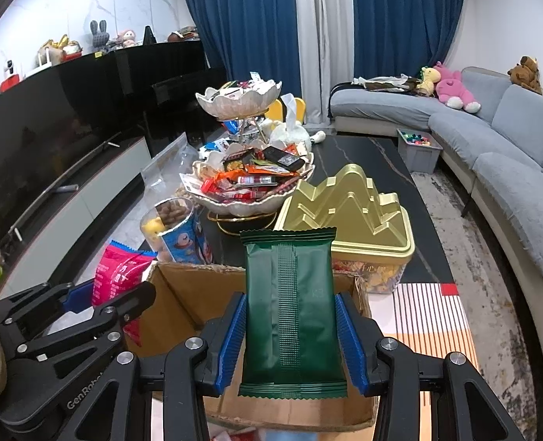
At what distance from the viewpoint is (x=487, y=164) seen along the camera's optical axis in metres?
0.732

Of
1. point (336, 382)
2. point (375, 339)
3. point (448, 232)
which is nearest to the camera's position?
point (375, 339)

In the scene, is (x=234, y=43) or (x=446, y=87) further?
(x=234, y=43)

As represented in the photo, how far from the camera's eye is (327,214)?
320mm

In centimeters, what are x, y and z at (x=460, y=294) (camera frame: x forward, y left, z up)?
(69.5, -73.1, -28.4)

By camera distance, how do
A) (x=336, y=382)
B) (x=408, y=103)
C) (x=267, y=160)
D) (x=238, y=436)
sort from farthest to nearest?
(x=408, y=103)
(x=267, y=160)
(x=238, y=436)
(x=336, y=382)

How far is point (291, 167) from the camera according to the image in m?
0.469

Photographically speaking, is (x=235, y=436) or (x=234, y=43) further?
(x=234, y=43)

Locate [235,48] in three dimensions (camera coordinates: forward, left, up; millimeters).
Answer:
(2012, 408, 1777)

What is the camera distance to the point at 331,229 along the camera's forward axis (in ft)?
0.432

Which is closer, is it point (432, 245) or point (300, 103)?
point (432, 245)

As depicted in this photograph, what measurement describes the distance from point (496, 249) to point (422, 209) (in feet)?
2.642

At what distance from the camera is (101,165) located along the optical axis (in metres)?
1.212

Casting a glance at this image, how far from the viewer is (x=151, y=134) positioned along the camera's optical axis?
5.112ft

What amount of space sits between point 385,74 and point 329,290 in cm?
262.6

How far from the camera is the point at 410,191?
0.583 metres

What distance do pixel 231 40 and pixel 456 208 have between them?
8.127 ft

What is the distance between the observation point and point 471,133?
941 millimetres

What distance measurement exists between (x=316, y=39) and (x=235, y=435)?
105.03 inches

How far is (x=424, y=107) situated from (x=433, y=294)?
5.507 ft

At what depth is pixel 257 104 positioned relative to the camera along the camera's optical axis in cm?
46.7

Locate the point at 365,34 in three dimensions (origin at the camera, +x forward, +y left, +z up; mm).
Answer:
(1728, -872, 1866)

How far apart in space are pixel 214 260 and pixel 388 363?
0.429 meters
